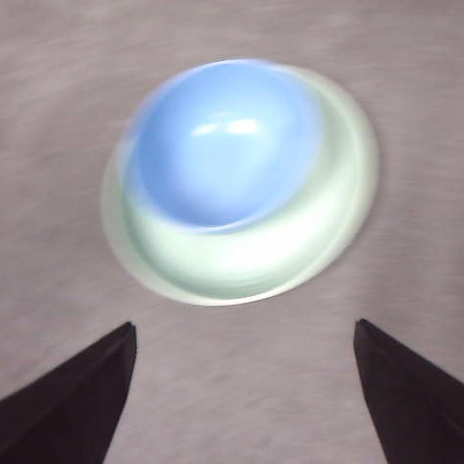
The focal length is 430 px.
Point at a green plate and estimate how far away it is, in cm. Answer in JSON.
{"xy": [247, 256], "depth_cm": 32.9}
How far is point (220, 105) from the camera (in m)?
0.370
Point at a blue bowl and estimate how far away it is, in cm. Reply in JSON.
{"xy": [221, 143], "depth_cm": 37.1}
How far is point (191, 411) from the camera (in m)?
0.300
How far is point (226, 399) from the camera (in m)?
0.299
